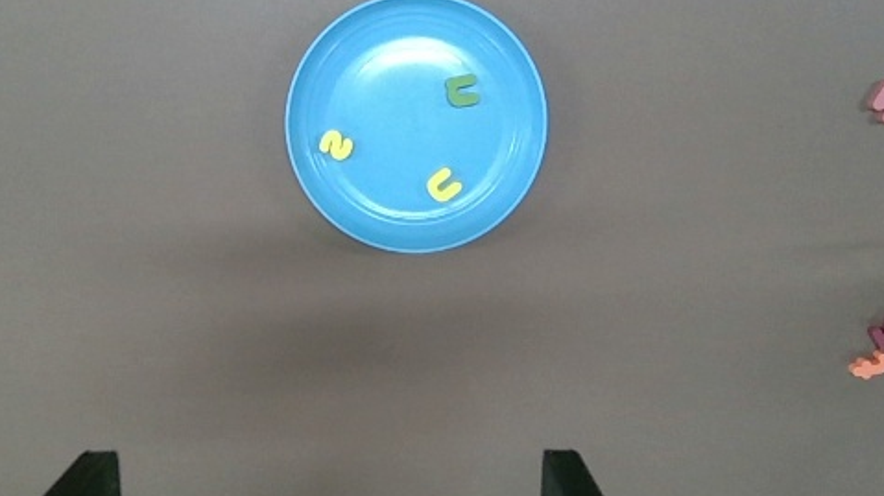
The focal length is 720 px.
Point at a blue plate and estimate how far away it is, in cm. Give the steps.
Position in the image: (416, 104)
Opposite edges: (286, 122), (545, 122)
Apparent size = 545 - 286 = 259 px
Physical size ≈ 19.6 cm
Distance from the camera = focal length * physical size / apparent size = 720 * 19.6 / 259 = 54.5 cm
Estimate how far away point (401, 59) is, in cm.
55.0
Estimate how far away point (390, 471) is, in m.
0.618
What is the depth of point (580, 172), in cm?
57.2
